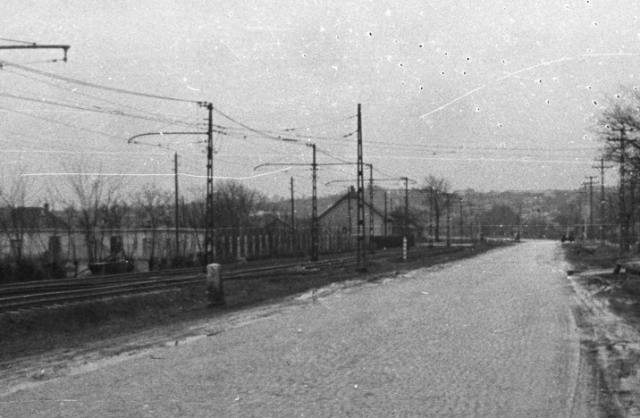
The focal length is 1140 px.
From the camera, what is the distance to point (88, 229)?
2719 inches

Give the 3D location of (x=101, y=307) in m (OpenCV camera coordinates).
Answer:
(-5.42, 2.47, 29.58)

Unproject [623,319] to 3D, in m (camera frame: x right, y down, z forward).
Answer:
(6.82, 2.50, 25.22)

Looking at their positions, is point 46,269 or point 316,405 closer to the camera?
point 316,405

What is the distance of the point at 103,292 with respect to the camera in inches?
1412

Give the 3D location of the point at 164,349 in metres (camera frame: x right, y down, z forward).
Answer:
(-2.54, 2.32, 19.33)

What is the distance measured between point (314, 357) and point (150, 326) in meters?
8.87

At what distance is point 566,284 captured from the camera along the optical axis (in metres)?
42.0

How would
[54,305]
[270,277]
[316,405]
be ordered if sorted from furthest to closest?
[270,277]
[54,305]
[316,405]

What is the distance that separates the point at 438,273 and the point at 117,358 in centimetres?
3546

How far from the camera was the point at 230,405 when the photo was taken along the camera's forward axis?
487 inches

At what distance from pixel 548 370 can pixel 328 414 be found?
16.2 ft

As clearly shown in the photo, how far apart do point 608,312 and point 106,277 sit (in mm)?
27627

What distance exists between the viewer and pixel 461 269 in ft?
191

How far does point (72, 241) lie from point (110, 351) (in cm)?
5195

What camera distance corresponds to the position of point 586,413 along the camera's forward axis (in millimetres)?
11759

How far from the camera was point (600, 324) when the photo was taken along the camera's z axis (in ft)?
77.7

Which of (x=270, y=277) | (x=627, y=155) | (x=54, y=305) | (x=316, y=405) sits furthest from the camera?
(x=627, y=155)

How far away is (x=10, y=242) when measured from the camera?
6773cm

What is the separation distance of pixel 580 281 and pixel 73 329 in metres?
24.1

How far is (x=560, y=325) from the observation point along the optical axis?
23.2 m

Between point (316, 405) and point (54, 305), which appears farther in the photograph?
point (54, 305)

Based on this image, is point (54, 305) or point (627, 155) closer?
point (54, 305)
